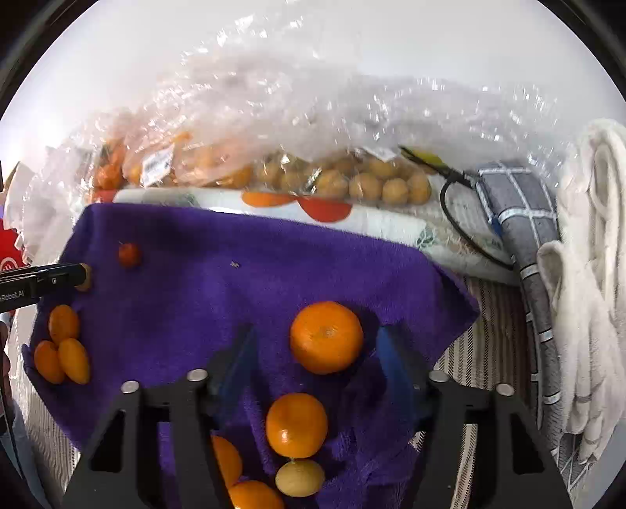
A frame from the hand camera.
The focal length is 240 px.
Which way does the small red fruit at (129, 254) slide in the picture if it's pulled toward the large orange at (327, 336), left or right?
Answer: right
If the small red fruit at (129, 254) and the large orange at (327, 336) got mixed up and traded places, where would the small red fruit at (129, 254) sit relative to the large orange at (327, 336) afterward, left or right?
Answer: right
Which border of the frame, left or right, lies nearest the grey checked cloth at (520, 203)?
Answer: right
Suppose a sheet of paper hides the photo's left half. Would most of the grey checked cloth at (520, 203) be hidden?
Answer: no
